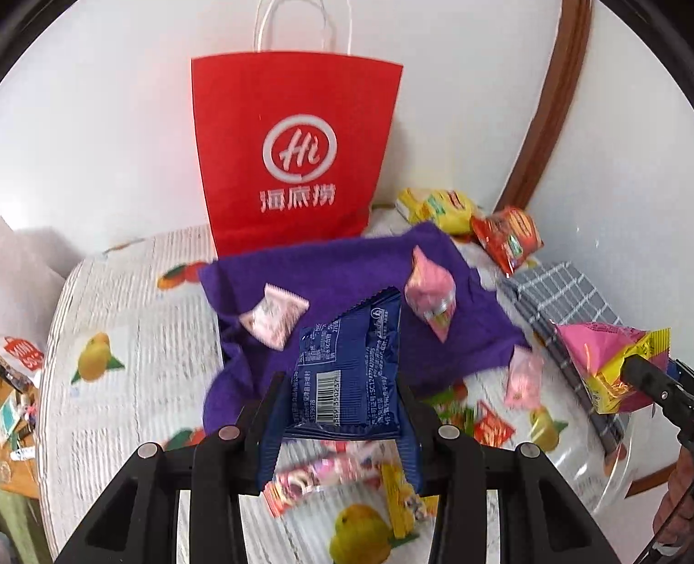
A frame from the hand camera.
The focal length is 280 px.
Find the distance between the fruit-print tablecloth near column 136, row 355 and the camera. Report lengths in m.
The camera is 0.243 meters from the fruit-print tablecloth near column 136, row 355.
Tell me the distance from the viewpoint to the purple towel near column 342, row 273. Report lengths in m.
0.369 meters.
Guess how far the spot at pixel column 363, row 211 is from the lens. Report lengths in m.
It's 0.401 meters away.
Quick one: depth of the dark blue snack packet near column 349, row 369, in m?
0.104 meters.
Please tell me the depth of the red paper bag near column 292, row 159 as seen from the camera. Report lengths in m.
The depth is 0.297 meters.
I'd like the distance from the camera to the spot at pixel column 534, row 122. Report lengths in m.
I'd estimate 0.493 meters.
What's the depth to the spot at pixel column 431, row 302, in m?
I'd estimate 0.312 meters.
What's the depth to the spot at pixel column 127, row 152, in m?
Roughly 0.279 meters from the viewpoint.
